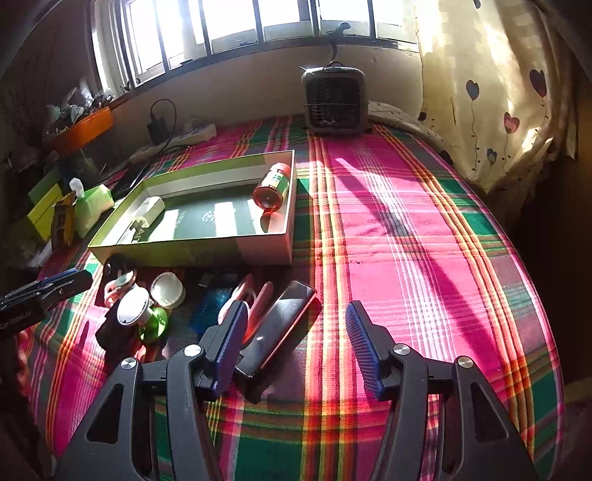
**the dark flat case, width
Tell me briefly.**
1.9 centimetres

**what's the real distance the dark flat case located at (281, 326) to the white tub located at (168, 291)
Answer in a sentence.**
My estimate is 9.5 centimetres.

**i need the depth for the blue block
Answer in a sentence.**
The blue block sits about 14.8 centimetres away.

